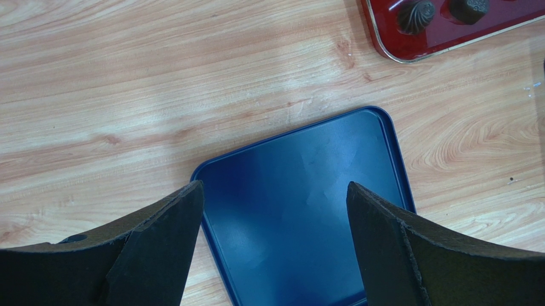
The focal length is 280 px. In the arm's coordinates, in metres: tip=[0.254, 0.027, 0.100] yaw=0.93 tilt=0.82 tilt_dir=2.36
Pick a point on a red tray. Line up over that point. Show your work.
Red tray: at (445, 35)
Spot straight below the gripper: (260, 170)
Gap right in the image ≈ 0.173 m
Gap up in the image ≈ 0.125 m
Image right, in the arm's axes = (cos(yaw), sin(yaw)) = (cos(0.93), sin(0.93)) = (0.598, 0.802)
Image up, in the arm's axes = (-sin(yaw), cos(yaw)) = (-0.802, 0.598)
Move = gap right × image right + gap up × image up = 0.173 × (0.598, 0.802) + 0.125 × (-0.802, 0.598) = (0.003, 0.213) m
Target = tip + move = (0.254, 0.027) + (0.003, 0.213) = (0.257, 0.240) m
Distance to move = √(0.003² + 0.213²) = 0.213 m
Lined up to begin with (within 0.02 m)? 0.213 ≥ 0.02, so no
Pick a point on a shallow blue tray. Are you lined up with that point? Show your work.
Shallow blue tray: at (277, 226)
Spot straight below the gripper: (260, 170)
Gap right in the image ≈ 0.015 m
Gap up in the image ≈ -0.052 m
Image right, in the arm's axes = (cos(yaw), sin(yaw)) = (cos(0.93), sin(0.93)) = (0.598, 0.802)
Image up, in the arm's axes = (-sin(yaw), cos(yaw)) = (-0.802, 0.598)
Move = gap right × image right + gap up × image up = 0.015 × (0.598, 0.802) + (-0.052) × (-0.802, 0.598) = (0.051, -0.019) m
Target = tip + move = (0.254, 0.027) + (0.051, -0.019) = (0.305, 0.008) m
Distance to move = √(0.051² + (-0.019)²) = 0.054 m
Lined up (within 0.02 m)? 0.054 ≥ 0.02, so no
